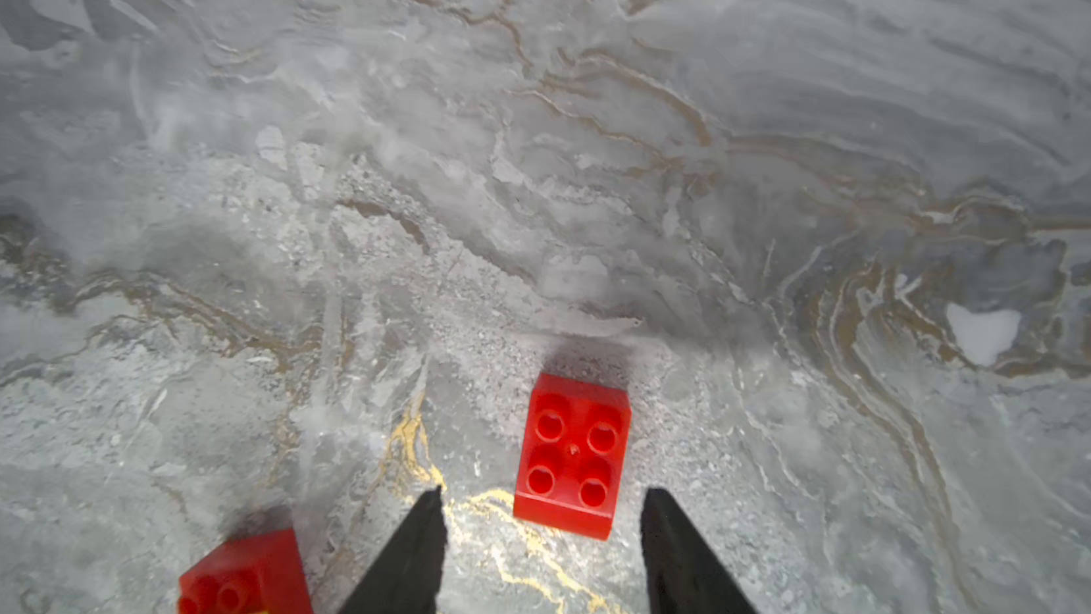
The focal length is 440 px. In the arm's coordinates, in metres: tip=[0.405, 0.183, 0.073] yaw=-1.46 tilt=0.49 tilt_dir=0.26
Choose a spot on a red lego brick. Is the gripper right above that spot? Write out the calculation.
Red lego brick: pixel (578, 414)
Spot straight below the gripper: (562, 442)
Gap right in the image ≈ 0.005 m
Gap up in the image ≈ 0.008 m
Image right, in the arm's axes = (cos(yaw), sin(yaw)) = (cos(-1.46), sin(-1.46)) = (0.111, -0.994)
Image up, in the arm's axes = (-sin(yaw), cos(yaw)) = (0.994, 0.111)
Move = gap right × image right + gap up × image up = 0.005 × (0.111, -0.994) + 0.008 × (0.994, 0.111) = (0.009, -0.004) m
New position = tip + move = (0.405, 0.183) + (0.009, -0.004) = (0.414, 0.179) m
Length of the move = √(0.009² + (-0.004)²) = 0.010 m
Lined up (within 0.02 m)? 0.010 < 0.02, so yes
